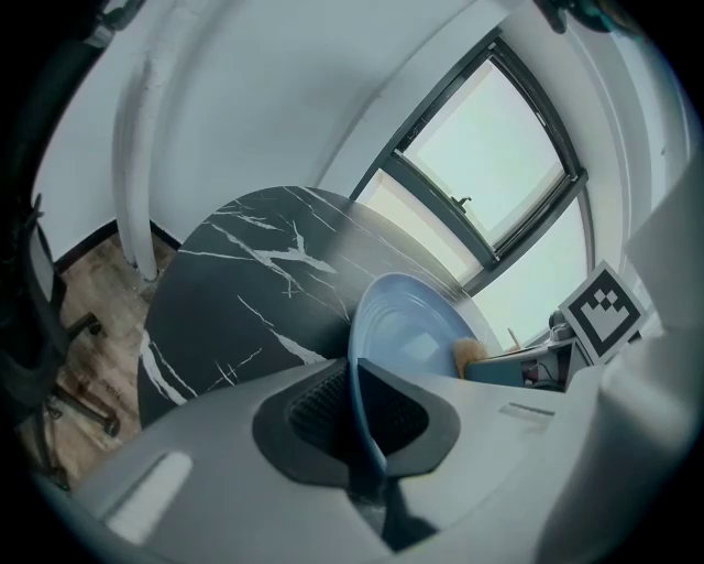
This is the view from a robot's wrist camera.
**Identify the one closer to the camera: the point at (x=479, y=356) or the point at (x=443, y=262).**
point at (x=479, y=356)

**How far back from the lens is the point at (x=260, y=366) (centimeters)? Digits only.**
8.4

**What distance is the round pale-blue plate near (x=409, y=329) from the camera at (centimeters)? Digits only.**
17.1

**What distance separates the point at (x=241, y=239) from the camera (centimeters)? Digits only.**
13.7

**Judge whether the point at (x=419, y=335) lies more than 11 cm away from the camera. Answer yes or no.**
Yes.

**How far does the round pale-blue plate near (x=409, y=329) sit from the point at (x=443, y=262) (centimeters)? Digits only.**
91.0

**Which of these two is further from the camera: the point at (x=441, y=197), the point at (x=250, y=297)?**
point at (x=441, y=197)

